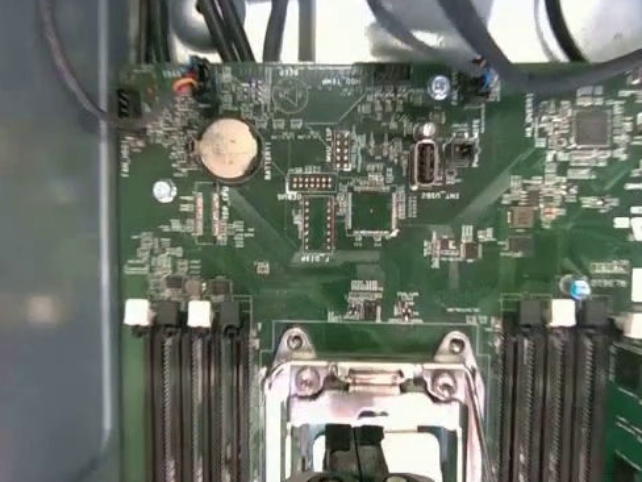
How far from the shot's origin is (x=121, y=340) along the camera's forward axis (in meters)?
0.185

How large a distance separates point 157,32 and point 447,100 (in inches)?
4.32

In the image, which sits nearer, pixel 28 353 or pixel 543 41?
pixel 28 353

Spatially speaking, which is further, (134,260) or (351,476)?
(134,260)

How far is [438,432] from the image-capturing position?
0.578ft

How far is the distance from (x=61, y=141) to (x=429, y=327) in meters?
0.131

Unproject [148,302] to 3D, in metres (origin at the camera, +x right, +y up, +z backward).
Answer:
(-0.056, -0.020, -0.169)

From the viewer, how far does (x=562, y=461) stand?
6.99 inches

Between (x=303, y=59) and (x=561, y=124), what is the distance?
9.4 centimetres

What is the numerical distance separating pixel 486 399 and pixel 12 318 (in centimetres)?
14.8

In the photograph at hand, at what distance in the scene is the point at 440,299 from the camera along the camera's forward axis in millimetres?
180

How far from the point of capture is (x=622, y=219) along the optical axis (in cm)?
17.6

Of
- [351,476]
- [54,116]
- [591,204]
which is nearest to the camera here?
[351,476]

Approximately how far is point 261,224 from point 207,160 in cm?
2.8

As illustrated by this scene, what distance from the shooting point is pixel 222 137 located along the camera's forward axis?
0.176 metres

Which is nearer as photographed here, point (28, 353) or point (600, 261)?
point (28, 353)

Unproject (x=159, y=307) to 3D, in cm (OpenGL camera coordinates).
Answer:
(-5.2, -2.1, -16.8)

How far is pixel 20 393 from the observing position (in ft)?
0.442

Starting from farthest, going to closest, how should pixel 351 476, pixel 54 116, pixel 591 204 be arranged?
pixel 591 204 > pixel 54 116 > pixel 351 476

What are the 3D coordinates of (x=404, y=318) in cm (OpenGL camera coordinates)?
(2.9, -2.7, -18.1)

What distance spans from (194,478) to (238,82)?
5.56 inches

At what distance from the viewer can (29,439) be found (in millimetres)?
139

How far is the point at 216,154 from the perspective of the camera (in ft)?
0.577
